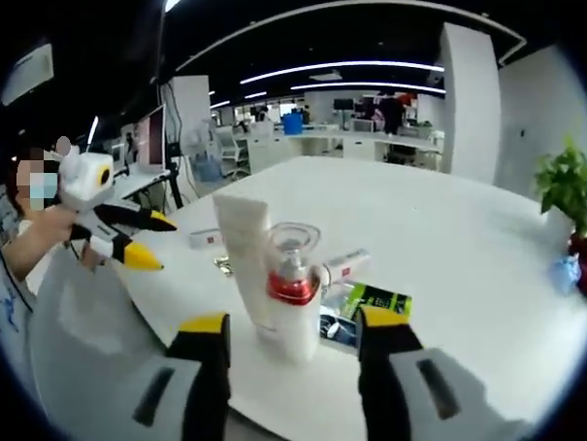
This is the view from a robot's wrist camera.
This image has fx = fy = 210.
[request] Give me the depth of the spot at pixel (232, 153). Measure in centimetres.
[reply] Around 328.9 cm.
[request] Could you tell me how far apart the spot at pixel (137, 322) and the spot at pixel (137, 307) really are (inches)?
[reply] Somewhere around 1.4 in.
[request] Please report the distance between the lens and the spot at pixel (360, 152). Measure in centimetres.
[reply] 221.6 cm from the camera.
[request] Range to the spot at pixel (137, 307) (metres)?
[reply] 0.259 m.
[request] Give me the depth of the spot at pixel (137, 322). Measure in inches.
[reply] Looks like 9.1 in.
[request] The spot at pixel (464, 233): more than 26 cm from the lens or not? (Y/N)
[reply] Y
